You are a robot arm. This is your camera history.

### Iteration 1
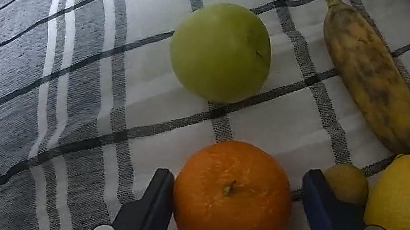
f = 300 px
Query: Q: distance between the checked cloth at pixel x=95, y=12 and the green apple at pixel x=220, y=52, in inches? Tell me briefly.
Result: Looks like 5.1 inches.
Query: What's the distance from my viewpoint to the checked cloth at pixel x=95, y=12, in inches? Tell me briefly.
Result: The checked cloth at pixel x=95, y=12 sits about 7.8 inches away.

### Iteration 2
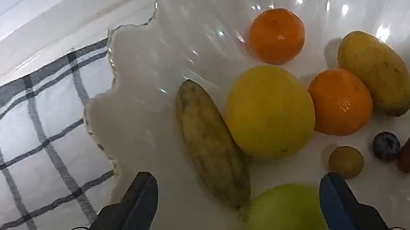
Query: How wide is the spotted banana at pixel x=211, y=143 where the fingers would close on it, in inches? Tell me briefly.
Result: I'd estimate 1.2 inches.
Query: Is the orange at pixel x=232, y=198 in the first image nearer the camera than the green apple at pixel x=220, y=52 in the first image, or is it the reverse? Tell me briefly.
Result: The closer one is the orange.
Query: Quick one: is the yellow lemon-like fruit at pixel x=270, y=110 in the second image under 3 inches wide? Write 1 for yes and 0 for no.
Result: 1
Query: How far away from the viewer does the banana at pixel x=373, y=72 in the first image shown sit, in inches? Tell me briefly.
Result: Approximately 5.3 inches.
